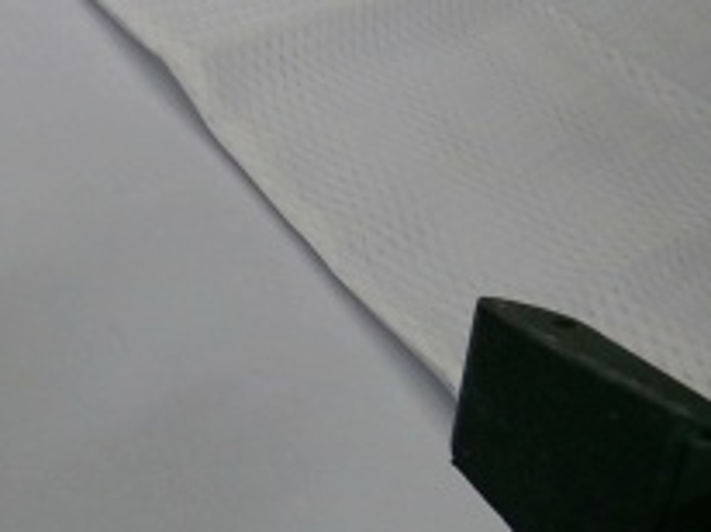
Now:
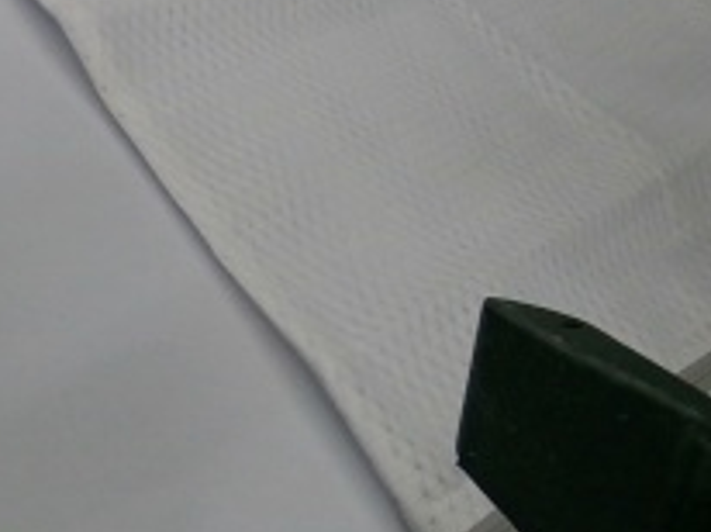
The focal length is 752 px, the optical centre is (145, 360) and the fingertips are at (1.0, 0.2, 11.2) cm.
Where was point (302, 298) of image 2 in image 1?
[420, 309]
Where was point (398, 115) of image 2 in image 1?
[501, 126]
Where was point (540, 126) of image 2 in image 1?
[650, 127]
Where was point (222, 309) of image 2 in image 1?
[340, 324]
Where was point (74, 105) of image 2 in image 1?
[182, 137]
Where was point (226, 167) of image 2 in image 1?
[334, 187]
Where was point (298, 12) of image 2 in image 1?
[392, 35]
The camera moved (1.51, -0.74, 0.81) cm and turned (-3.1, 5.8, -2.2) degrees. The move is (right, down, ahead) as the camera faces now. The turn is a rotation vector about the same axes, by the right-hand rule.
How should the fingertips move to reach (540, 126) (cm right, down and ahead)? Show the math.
Match in image 1: (650, 127)
Lens distortion: small, but the shift is too small to rely on once the turn is undone
Estimated depth: about 30.9 cm
Right of the camera: about 16.4 cm
Down from the camera: about -9.7 cm
Offset = (right, down, depth) - fingertips = (16.4, -9.7, 30.9) - (1.0, 0.2, 11.2) = (15.4, -9.9, 19.7) cm
Between the fingers? no
